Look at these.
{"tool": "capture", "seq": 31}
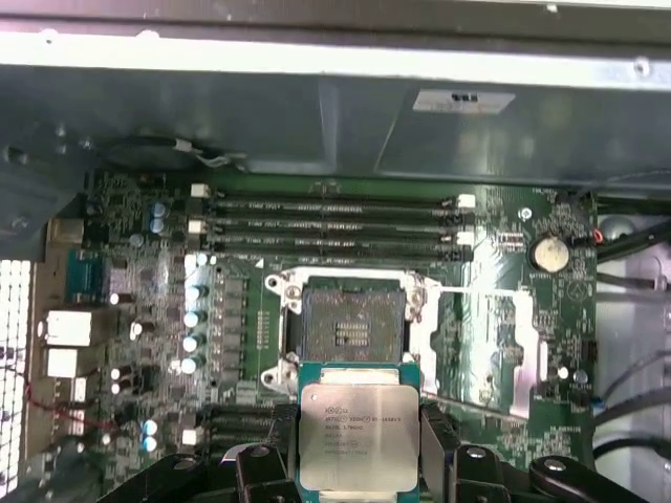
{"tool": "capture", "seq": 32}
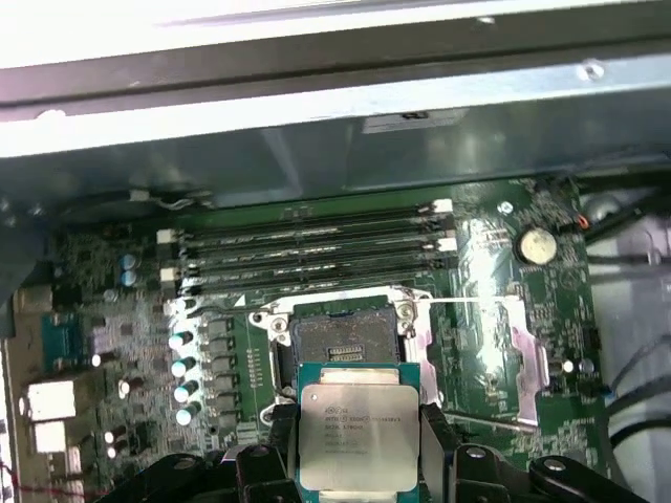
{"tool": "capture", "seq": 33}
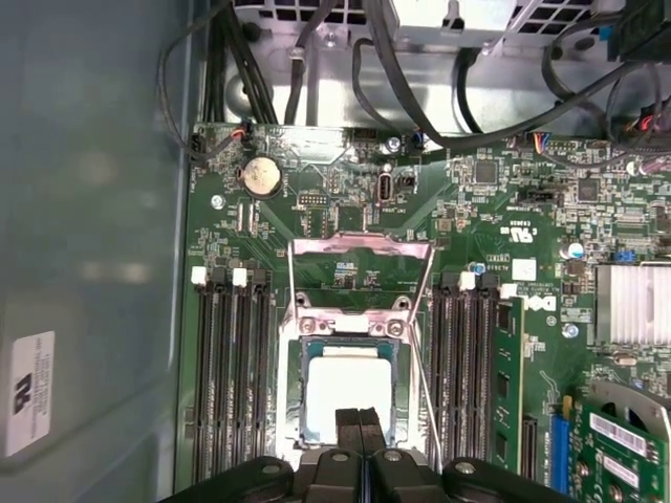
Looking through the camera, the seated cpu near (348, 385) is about 0.214 meters away.
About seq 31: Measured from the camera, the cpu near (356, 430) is 0.147 meters away.
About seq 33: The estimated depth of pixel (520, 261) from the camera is 0.227 meters.
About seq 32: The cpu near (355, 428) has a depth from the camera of 0.147 meters.
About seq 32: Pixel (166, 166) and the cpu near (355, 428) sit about 0.117 meters from each other.
